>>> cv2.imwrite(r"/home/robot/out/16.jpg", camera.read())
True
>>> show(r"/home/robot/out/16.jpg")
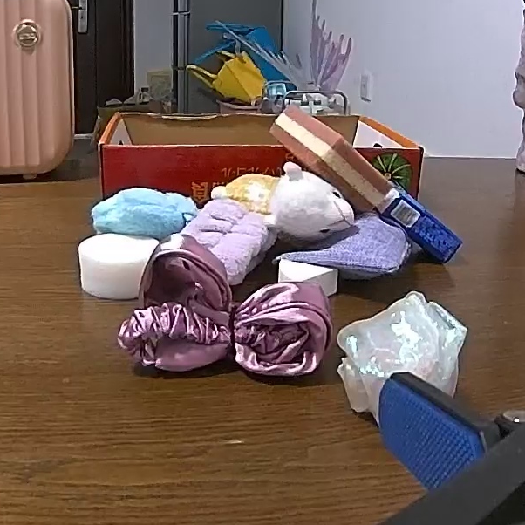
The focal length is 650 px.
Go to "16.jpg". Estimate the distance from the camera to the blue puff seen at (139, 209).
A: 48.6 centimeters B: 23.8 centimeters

A

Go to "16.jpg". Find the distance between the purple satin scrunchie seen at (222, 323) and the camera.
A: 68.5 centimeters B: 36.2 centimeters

B

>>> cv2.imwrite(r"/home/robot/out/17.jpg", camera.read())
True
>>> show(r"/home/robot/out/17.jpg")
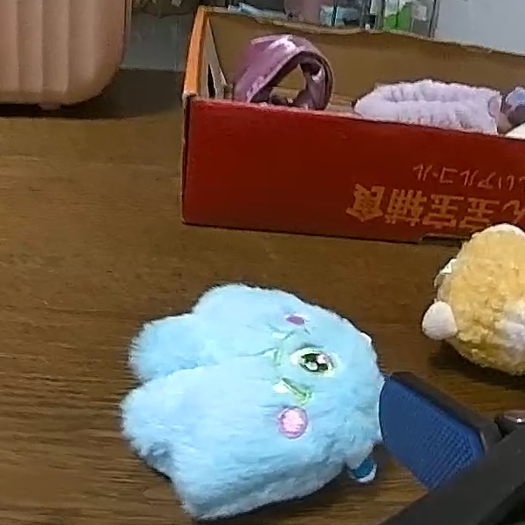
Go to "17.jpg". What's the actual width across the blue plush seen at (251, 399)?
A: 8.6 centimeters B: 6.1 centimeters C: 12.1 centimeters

A

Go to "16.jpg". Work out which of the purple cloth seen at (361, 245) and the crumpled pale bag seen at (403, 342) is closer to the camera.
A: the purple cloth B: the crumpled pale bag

B

